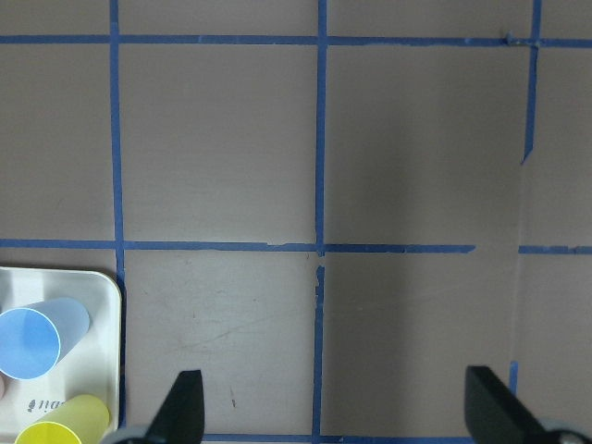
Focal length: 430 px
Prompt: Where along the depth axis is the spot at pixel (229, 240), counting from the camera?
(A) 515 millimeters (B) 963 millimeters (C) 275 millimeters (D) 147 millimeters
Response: A

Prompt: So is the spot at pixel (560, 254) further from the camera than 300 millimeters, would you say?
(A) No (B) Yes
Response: B

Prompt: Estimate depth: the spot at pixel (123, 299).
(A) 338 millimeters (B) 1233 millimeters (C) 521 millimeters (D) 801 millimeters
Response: C

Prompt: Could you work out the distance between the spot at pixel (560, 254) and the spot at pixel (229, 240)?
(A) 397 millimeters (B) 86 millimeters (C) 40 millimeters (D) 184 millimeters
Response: A

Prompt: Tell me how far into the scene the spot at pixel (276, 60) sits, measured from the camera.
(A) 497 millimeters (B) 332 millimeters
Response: A

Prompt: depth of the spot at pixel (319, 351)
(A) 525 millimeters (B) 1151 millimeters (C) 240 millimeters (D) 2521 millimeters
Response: A

